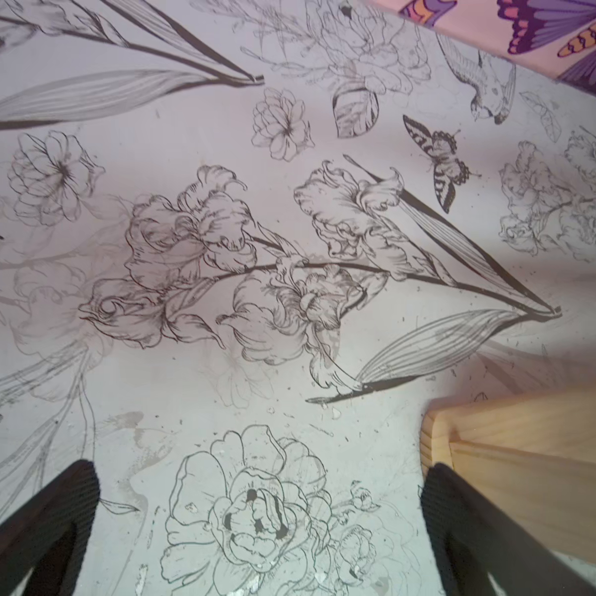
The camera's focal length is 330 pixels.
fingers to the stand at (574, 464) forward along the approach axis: 6cm
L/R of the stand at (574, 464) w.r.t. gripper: Right
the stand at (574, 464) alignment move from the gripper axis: Right by 17cm, down by 7cm
